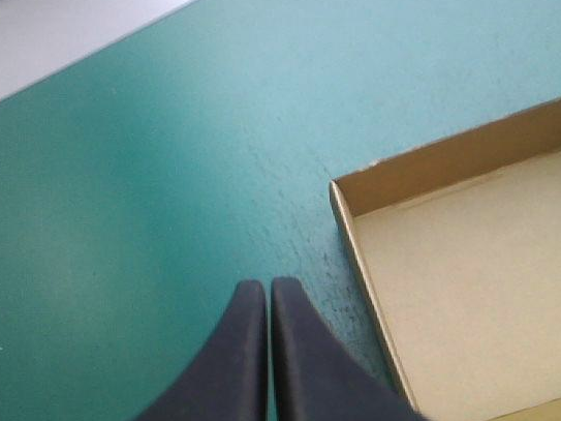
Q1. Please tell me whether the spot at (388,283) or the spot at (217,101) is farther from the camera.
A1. spot at (217,101)

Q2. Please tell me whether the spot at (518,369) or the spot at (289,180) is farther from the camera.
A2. spot at (289,180)

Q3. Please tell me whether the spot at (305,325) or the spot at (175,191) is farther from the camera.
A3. spot at (175,191)

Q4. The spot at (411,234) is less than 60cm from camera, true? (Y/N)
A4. Y.

